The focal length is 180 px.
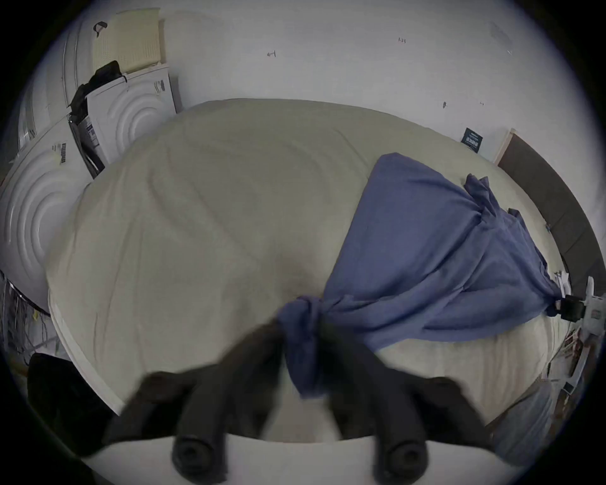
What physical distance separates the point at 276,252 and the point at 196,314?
9.9 centimetres

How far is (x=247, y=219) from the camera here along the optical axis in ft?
0.662

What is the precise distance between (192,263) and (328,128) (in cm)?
44.5

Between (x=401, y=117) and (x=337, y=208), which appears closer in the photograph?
(x=337, y=208)

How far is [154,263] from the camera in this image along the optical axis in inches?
6.34

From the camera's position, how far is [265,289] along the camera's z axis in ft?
0.514

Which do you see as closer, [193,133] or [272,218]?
[272,218]

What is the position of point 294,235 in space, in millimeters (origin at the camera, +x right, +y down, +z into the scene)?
(-9, -8, 192)

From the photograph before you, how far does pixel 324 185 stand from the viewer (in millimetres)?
247

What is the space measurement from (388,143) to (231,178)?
0.390 meters

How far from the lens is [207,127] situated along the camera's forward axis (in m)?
0.412

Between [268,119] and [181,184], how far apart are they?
0.348 m

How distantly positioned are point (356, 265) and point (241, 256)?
117 mm

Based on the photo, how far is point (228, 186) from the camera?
0.778 ft

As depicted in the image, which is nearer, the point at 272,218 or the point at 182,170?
the point at 272,218

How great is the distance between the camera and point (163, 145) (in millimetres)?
359

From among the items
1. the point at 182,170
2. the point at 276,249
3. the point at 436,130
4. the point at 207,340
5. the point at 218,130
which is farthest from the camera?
the point at 436,130

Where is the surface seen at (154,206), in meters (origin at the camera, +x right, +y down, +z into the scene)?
(-0.229, -0.056, 0.210)

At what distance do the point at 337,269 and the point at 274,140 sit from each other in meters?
0.312

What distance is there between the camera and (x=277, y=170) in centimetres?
26.5

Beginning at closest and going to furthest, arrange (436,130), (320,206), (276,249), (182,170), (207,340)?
(207,340)
(276,249)
(320,206)
(182,170)
(436,130)

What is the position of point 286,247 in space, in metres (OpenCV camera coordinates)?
(-0.018, 0.004, 0.183)

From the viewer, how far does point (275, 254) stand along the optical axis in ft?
0.583
